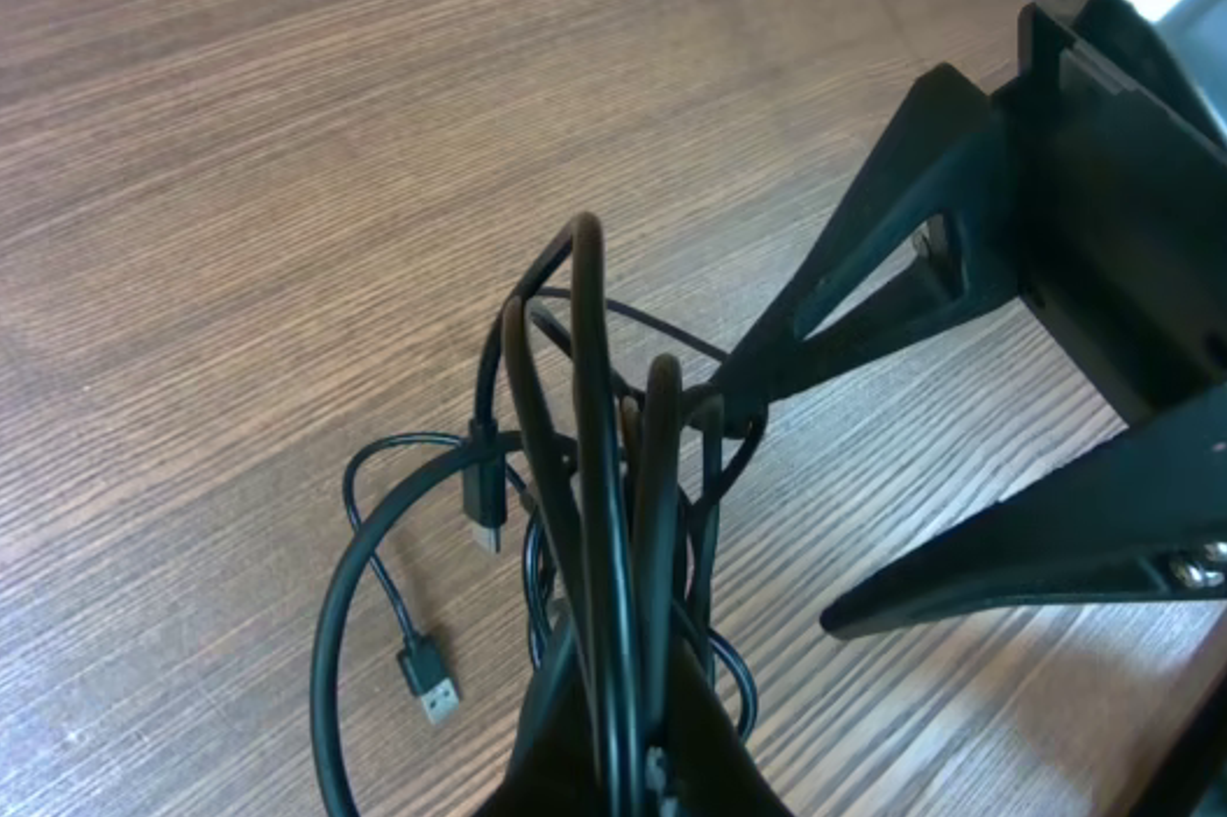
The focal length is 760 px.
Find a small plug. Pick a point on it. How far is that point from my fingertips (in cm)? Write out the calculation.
Where the fingertips would meet: at (638, 671), depth ≈ 9.5 cm
Small plug: at (420, 657), depth ≈ 26.4 cm
Ahead = object depth − fingertip depth = 26.4 − 9.5 = 16.9 cm
Right of the fingertips ≈ -7.8 cm
Down from the fingertips ≈ 5.5 cm
Distance = √(ahead² + right² + down²) = √(16.9² + (-7.8)² + 5.5²) = 19.4 cm
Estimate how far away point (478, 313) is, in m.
0.304
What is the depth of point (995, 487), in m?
0.377
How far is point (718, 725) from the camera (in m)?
0.068
